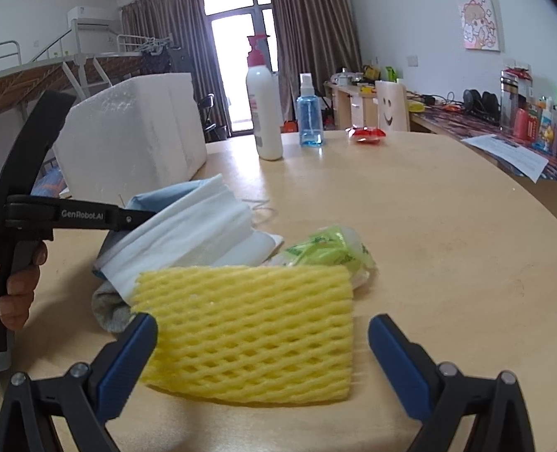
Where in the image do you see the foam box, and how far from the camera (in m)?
(129, 134), 0.235 m

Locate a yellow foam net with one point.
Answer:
(245,333)

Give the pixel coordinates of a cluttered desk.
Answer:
(511,134)

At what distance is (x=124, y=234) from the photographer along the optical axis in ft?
0.601

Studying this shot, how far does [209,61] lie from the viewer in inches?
117.78

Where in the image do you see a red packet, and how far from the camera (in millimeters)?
[365, 134], 403 millimeters

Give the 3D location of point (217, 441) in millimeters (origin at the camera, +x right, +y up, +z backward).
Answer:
(-27, -99, -84)

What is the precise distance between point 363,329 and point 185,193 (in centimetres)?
16.8

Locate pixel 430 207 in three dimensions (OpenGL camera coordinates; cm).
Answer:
(15.8, 2.1, -23.1)

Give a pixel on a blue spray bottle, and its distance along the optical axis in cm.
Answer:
[309, 117], 39.9 cm

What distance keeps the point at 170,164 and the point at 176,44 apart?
3.767 metres

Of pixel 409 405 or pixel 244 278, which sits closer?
pixel 409 405

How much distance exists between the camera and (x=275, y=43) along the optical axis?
2909 millimetres

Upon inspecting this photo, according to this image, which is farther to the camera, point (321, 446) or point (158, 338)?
point (158, 338)

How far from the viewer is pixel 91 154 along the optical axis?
24.5 cm

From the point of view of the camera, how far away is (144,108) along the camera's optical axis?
0.225 metres

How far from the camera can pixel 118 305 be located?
0.450 feet

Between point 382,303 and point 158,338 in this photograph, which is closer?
point 158,338

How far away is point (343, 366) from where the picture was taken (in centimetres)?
9.5

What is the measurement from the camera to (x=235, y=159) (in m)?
0.410

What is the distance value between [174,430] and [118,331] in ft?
0.253

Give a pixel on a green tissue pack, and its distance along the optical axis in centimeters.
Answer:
(328, 250), 13.3 centimeters

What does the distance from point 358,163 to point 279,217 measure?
17.0cm
